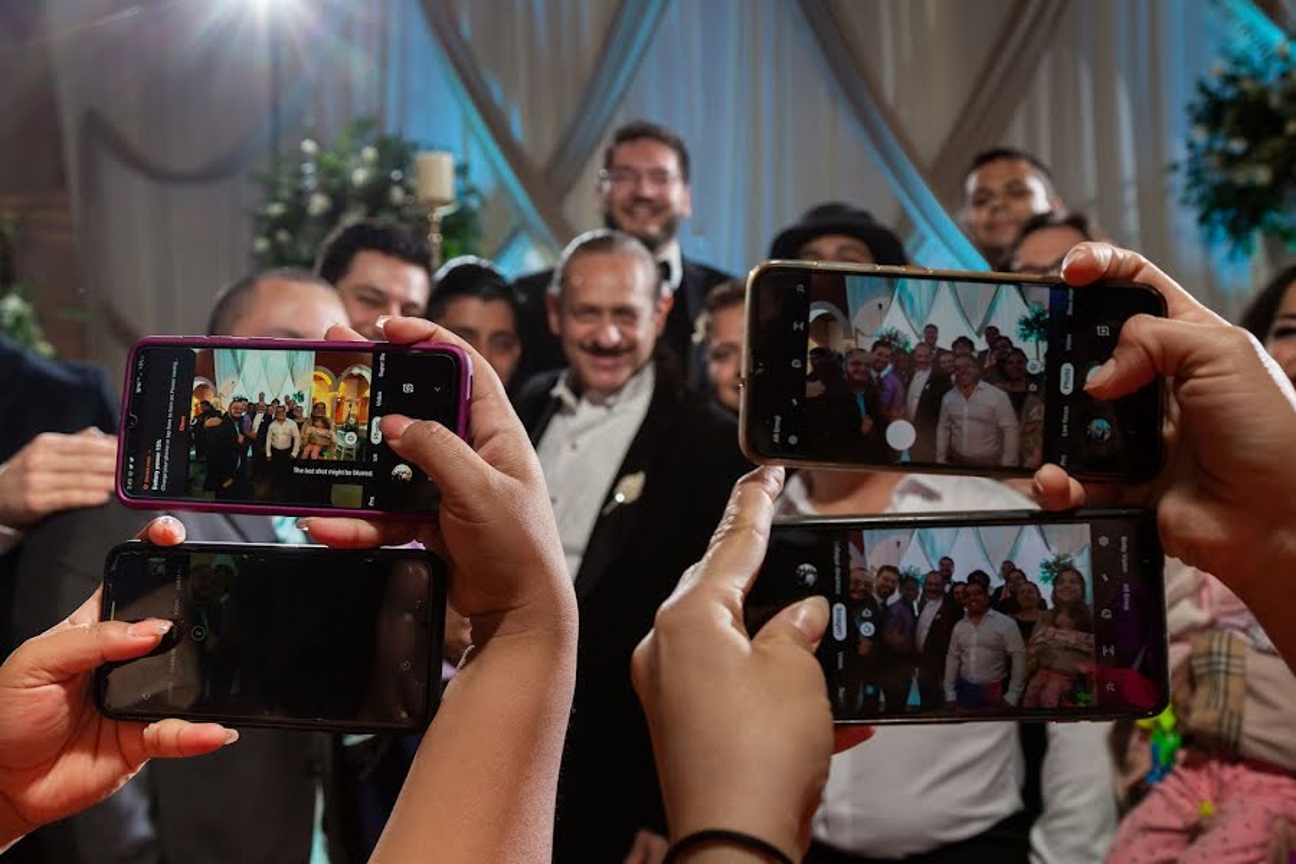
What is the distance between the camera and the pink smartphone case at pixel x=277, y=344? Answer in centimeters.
Approx. 71.7 centimeters
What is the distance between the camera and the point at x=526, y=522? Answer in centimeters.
Approx. 67.9 centimeters
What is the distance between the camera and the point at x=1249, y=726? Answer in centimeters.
Approx. 90.6 centimeters
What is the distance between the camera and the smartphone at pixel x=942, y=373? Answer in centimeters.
Approx. 73.5 centimeters
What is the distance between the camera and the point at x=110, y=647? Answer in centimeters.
Approx. 69.2 centimeters
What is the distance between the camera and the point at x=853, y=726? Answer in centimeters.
Approx. 72.0 centimeters
